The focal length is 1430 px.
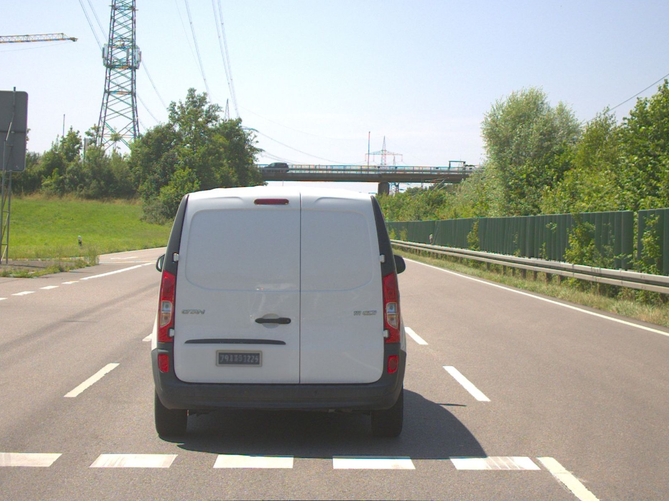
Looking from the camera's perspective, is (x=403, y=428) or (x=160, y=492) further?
(x=403, y=428)

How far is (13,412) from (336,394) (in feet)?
10.6

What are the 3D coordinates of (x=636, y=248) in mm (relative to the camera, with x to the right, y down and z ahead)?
(6190, -38, 29454)

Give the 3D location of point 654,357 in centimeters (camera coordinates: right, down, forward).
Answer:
(376, 126, 1691)

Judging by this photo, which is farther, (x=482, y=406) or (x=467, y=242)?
(x=467, y=242)

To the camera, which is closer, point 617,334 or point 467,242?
point 617,334

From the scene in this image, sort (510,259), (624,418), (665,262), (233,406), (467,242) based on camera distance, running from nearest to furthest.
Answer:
(233,406), (624,418), (665,262), (510,259), (467,242)

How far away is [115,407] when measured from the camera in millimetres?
11642

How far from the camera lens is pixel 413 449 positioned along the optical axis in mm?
9593

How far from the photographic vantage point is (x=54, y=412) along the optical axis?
37.6 ft

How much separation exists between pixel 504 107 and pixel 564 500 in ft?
177

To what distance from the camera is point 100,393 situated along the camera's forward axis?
41.3 ft

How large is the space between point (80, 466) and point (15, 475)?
58 cm

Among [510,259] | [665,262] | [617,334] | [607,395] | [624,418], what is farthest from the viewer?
[510,259]

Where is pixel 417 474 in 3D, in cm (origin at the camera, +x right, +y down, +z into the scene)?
(51, 137, 882)

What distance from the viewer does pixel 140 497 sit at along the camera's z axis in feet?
26.3

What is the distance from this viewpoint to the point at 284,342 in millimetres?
9385

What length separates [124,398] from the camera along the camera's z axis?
40.5 feet

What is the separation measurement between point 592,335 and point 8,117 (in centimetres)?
2883

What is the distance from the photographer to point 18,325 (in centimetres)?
2073

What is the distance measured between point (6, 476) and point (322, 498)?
2.03m

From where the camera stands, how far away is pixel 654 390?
44.5 feet

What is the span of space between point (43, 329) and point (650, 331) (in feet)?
29.1
